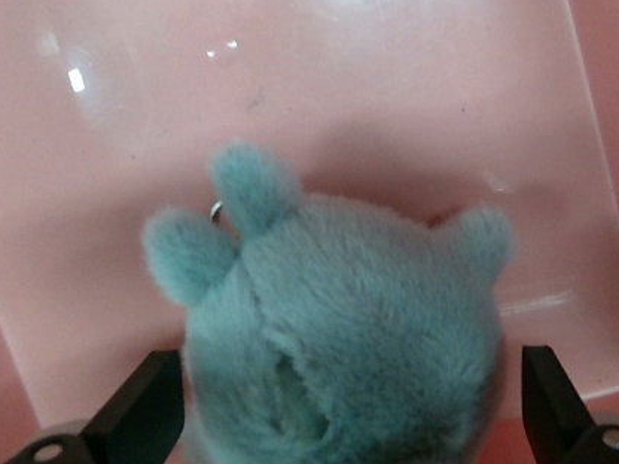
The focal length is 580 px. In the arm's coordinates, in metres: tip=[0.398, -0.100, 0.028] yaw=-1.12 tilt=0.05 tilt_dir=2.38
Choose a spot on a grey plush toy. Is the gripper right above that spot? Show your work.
Grey plush toy: pixel (345, 333)
Spot straight below the gripper: (352, 359)
Gap right in the image: about 0.002 m
Gap up in the image: about 0.022 m
Image right, in the arm's axes = (cos(yaw), sin(yaw)) = (cos(-1.12), sin(-1.12)) = (0.436, -0.900)
Image up, in the arm's axes = (-sin(yaw), cos(yaw)) = (0.900, 0.436)
Move = gap right * image right + gap up * image up = 0.002 * (0.436, -0.900) + 0.022 * (0.900, 0.436) = (0.021, 0.008) m
Target = tip + move = (0.398, -0.100) + (0.021, 0.008) = (0.419, -0.092) m
Distance to move = sqrt(0.021^2 + 0.008^2) = 0.022 m
Lined up (within 0.02 m)? 0.022 >= 0.02, so no
